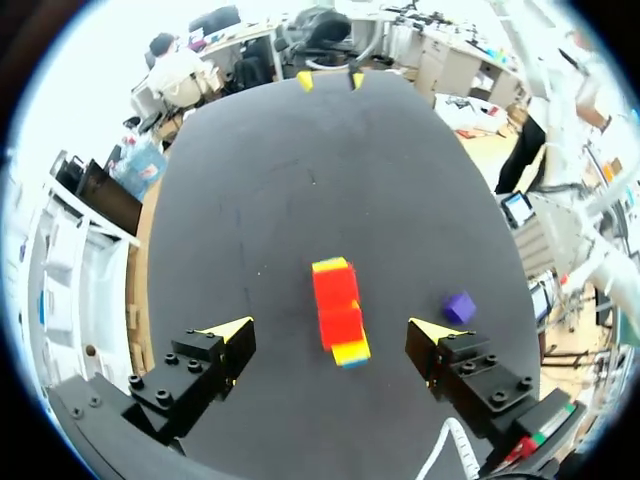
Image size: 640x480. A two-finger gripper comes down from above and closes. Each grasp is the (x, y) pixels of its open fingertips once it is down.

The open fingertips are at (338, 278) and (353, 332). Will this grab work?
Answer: No

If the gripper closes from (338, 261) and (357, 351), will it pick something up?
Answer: Yes

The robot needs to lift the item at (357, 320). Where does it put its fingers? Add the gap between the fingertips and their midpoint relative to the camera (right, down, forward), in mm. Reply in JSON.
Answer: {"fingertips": [[307, 313], [369, 302]], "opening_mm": 53, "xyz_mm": [7, 54, 172]}

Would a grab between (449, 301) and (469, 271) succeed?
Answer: No

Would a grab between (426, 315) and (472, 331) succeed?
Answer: No

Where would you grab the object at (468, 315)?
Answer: [[433, 295], [477, 313]]

